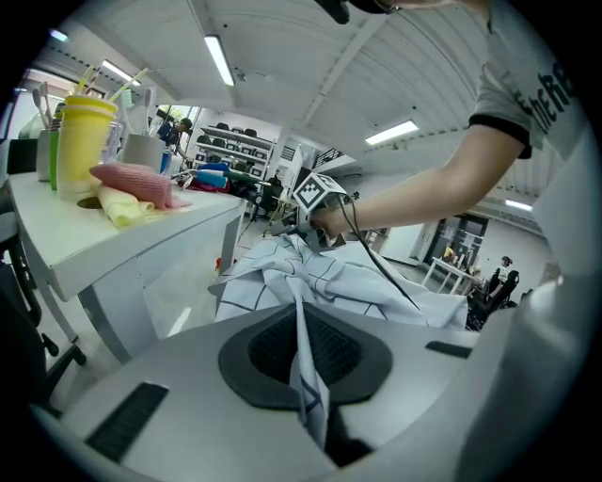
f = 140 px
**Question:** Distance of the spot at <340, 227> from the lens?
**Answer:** Roughly 28.1 centimeters

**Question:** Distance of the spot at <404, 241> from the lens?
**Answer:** Roughly 417.4 centimeters

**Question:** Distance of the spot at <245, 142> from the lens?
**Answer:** Roughly 322.3 centimeters

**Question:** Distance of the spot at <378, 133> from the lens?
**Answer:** Roughly 210.5 centimeters

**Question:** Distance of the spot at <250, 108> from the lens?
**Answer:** Roughly 303.4 centimeters

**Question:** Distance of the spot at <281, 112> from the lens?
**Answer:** Roughly 307.3 centimeters

